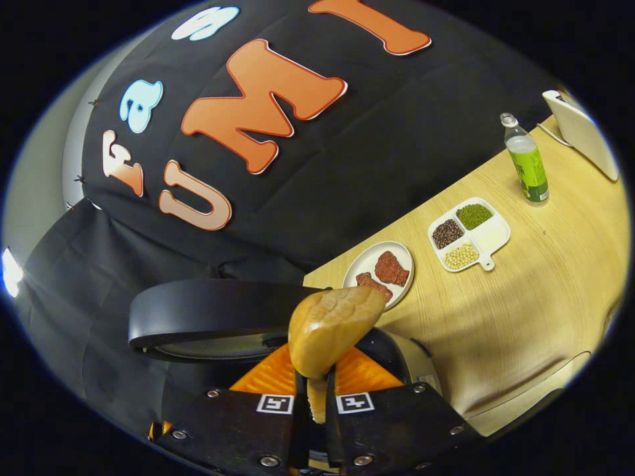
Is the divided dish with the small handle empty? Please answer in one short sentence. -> No, the divided dish is not empty.
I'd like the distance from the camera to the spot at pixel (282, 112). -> 41.1 centimetres
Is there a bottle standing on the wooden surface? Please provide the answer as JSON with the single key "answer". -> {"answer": "yes"}
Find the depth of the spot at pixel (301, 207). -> 62.3 centimetres
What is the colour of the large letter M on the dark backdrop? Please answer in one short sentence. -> The large letter M is orange.
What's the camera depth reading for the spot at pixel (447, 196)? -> 48.0 centimetres
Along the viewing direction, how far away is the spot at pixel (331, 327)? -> 7.8 centimetres
